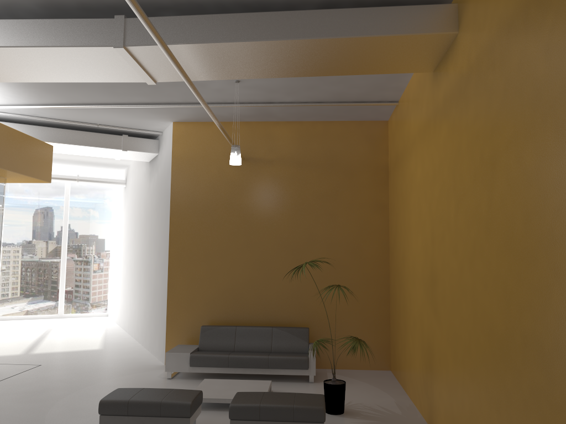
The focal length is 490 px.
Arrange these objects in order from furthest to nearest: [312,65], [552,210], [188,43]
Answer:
[312,65] → [188,43] → [552,210]

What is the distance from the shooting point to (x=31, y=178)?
855 cm

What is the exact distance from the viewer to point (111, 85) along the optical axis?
7.37 meters

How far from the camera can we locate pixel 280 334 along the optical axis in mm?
8390

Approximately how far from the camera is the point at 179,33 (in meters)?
4.83

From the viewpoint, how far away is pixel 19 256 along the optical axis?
1506 centimetres

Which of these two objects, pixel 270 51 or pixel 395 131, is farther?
pixel 395 131

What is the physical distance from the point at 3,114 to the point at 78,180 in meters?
4.80

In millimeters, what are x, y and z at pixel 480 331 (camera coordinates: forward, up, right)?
(4000, -977, 1613)

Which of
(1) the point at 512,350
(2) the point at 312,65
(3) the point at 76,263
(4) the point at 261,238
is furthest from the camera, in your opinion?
(3) the point at 76,263

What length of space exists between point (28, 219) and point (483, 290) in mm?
14812

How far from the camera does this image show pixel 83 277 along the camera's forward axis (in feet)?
51.9

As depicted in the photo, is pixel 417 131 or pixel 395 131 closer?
pixel 417 131

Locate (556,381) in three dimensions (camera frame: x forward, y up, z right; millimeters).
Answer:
(2746, -952, 1535)

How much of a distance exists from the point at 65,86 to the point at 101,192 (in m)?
9.36

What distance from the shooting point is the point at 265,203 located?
29.6 ft

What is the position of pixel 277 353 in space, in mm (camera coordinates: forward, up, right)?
(8138, -2345, -87)

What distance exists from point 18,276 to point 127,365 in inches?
323

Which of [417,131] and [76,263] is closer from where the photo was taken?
[417,131]

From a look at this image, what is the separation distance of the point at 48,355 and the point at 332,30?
8354 mm

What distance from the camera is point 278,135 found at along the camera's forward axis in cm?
914

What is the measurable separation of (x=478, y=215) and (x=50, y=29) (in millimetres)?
4457

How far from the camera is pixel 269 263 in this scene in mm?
8925
